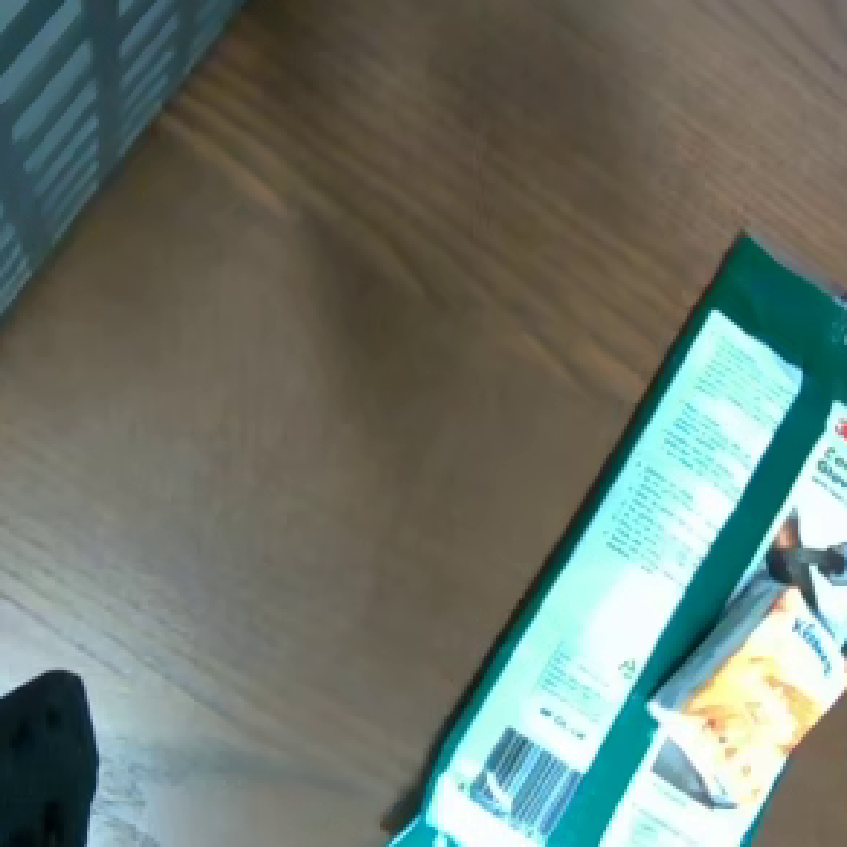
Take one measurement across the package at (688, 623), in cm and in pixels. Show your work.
True size ≈ 12.2 cm
Opposite edges: (558, 548), (827, 704)
Size in pixels = √((827 − 558)² + (704 − 548)²) = 311 px
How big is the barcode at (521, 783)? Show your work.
True size ≈ 3.7 cm
Opposite edges: (488, 761), (565, 813)
Size in pixels = √((565 − 488)² + (813 − 761)²) = 93 px
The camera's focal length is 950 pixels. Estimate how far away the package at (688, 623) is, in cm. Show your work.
Depth = focal length × true size ÷ size in pixels = 950 × 12.2 ÷ 311 = 37.3 cm
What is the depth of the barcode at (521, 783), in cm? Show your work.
Depth = focal length × true size ÷ size in pixels = 950 × 3.7 ÷ 93 = 37.8 cm
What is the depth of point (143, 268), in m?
0.356
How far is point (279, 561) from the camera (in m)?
0.358
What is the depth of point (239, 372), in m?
0.362
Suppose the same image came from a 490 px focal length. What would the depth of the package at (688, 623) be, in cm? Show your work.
Depth = focal length × true size ÷ size in pixels = 490 × 12.2 ÷ 311 = 19.2 cm
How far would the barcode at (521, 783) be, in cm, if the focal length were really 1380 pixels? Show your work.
Depth = focal length × true size ÷ size in pixels = 1380 × 3.7 ÷ 93 = 54.9 cm
